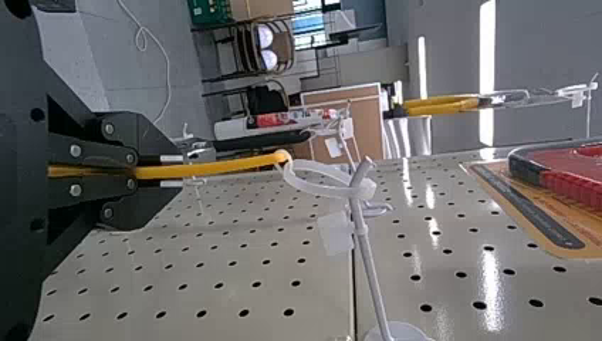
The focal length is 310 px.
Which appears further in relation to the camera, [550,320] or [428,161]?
[428,161]

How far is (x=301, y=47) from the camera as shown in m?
5.32

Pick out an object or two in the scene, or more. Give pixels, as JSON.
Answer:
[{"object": "hook", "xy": [369, 277]}]

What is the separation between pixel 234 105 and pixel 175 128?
1306mm

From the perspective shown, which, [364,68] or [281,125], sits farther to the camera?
[364,68]

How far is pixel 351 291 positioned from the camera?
0.20m

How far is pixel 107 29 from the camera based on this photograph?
1.87 meters

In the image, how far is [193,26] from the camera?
2892mm

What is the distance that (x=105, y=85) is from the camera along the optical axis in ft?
5.99

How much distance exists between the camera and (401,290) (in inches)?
7.66

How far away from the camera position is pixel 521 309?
165 millimetres

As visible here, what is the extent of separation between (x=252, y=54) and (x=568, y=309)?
310.3 cm

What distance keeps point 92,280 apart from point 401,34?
587.2 cm

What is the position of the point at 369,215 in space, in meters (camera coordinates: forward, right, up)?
(0.305, 0.063, -0.046)

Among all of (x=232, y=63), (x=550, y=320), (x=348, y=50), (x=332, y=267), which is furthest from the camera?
(x=348, y=50)

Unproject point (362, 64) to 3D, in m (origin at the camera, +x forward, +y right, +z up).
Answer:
(5.463, 1.009, 1.854)

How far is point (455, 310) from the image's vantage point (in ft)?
0.56

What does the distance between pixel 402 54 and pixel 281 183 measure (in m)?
5.59
